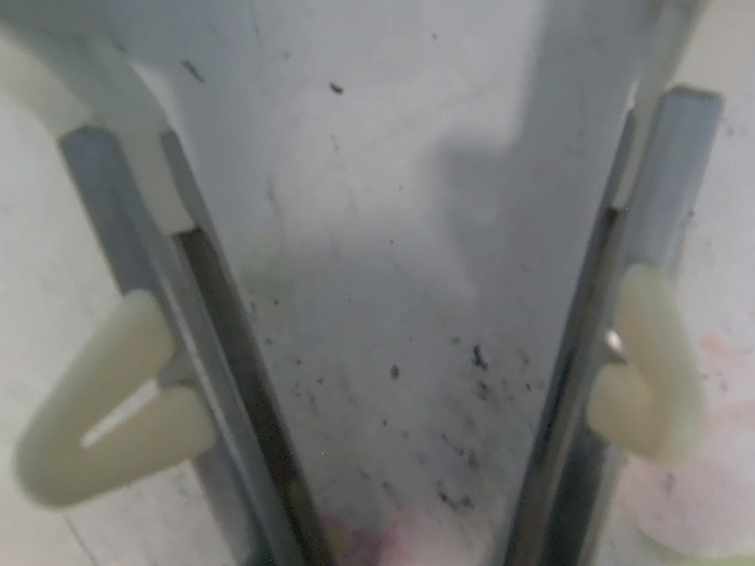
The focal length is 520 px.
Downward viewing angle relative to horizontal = 79°
